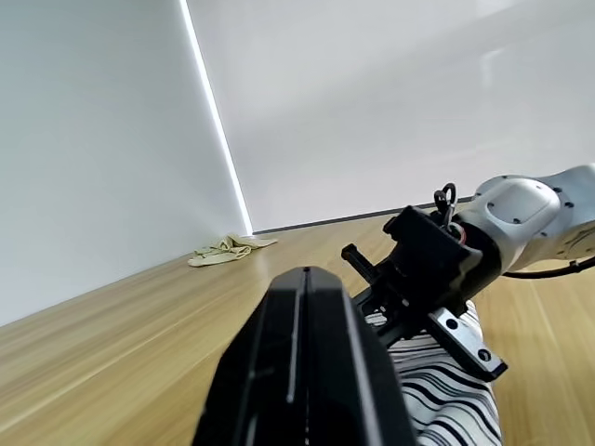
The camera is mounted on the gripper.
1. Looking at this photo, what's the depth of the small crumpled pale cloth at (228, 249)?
797 mm
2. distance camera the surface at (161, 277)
701 mm
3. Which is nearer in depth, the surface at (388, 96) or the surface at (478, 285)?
the surface at (478, 285)
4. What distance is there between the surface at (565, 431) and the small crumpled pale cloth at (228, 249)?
744 mm
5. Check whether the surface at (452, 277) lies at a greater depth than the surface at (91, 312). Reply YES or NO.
NO
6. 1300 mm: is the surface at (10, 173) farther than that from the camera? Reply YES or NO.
NO
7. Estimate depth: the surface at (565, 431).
149 mm
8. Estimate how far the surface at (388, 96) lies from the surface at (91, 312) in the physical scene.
834 mm
